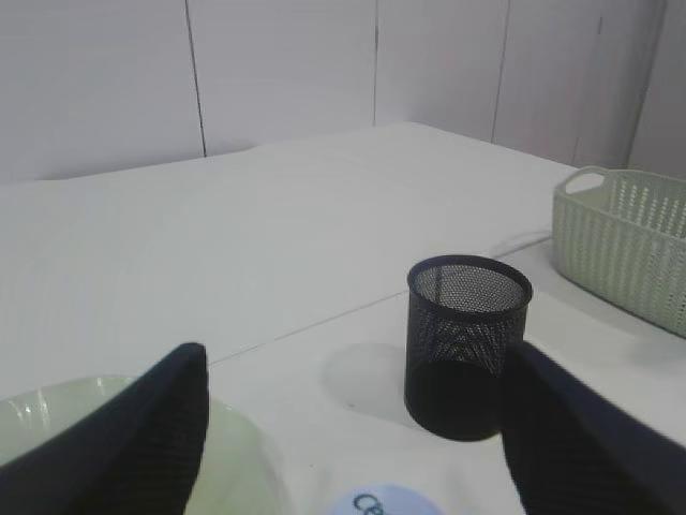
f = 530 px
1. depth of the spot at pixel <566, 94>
1775 millimeters
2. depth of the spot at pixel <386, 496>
329 millimeters
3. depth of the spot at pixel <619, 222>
489 millimeters
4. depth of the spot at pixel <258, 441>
310 millimeters
